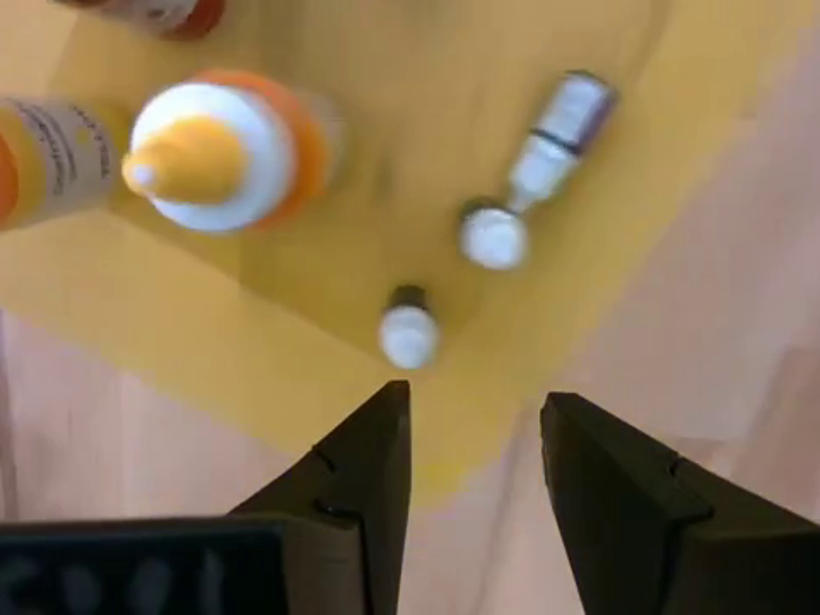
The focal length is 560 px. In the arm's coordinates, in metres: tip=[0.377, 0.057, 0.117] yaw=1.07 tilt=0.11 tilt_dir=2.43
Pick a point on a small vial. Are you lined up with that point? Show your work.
Small vial: pixel (407, 325)
Going straight down, the gripper lands at: (455, 296)
Error right in the picture ≈ -0.017 m
Error up in the picture ≈ -0.002 m
Picture right, in the arm's axes = (cos(yaw), sin(yaw)) = (cos(1.07), sin(1.07)) = (0.480, 0.877)
Picture up, in the arm's axes = (-sin(yaw), cos(yaw)) = (-0.877, 0.480)
Move = error right × picture right + error up × picture up = -0.017 × (0.480, 0.877) + (-0.002) × (-0.877, 0.480) = (-0.006, -0.016) m
New position = tip + move = (0.377, 0.057) + (-0.006, -0.016) = (0.371, 0.041) m
Length of the move = √((-0.006)² + (-0.016)²) = 0.017 m
Lined up (within 0.02 m)? 0.017 < 0.02, so yes
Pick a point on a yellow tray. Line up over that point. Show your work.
Yellow tray: pixel (199, 308)
Going straight down, the gripper lands at: (455, 296)
Error right in the picture ≈ -0.098 m
Error up in the picture ≈ -0.005 m
Picture right, in the arm's axes = (cos(yaw), sin(yaw)) = (cos(1.07), sin(1.07)) = (0.480, 0.877)
Picture up, in the arm's axes = (-sin(yaw), cos(yaw)) = (-0.877, 0.480)
Move = error right × picture right + error up × picture up = -0.098 × (0.480, 0.877) + (-0.005) × (-0.877, 0.480) = (-0.043, -0.088) m
New position = tip + move = (0.377, 0.057) + (-0.043, -0.088) = (0.334, -0.031) m
Length of the move = √((-0.043)² + (-0.088)²) = 0.098 m
Lined up before the move (within 0.02 m)? 0.098 ≥ 0.02, so no
